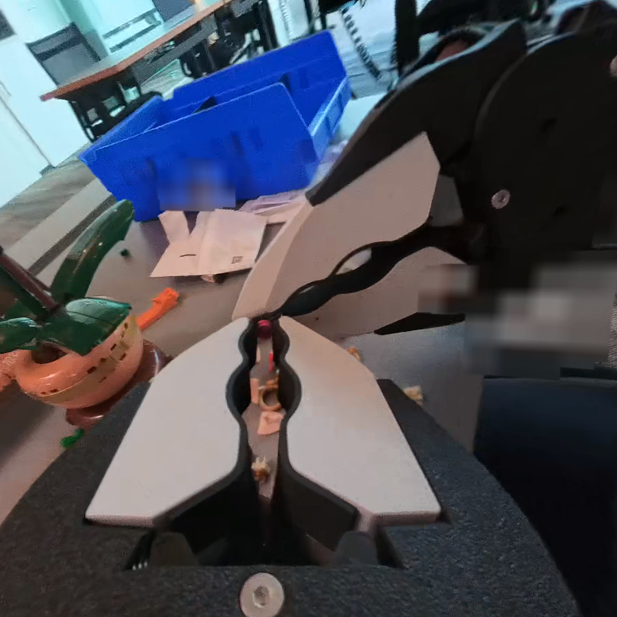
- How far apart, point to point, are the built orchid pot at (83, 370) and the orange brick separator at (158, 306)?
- I get 0.139 m.
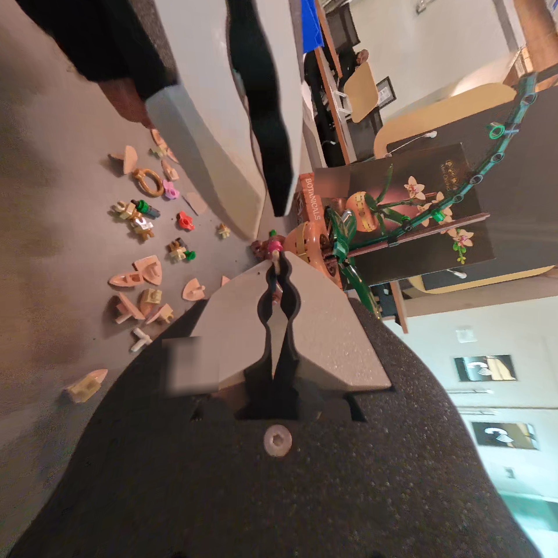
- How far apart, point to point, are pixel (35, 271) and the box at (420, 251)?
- I get 0.402 m.
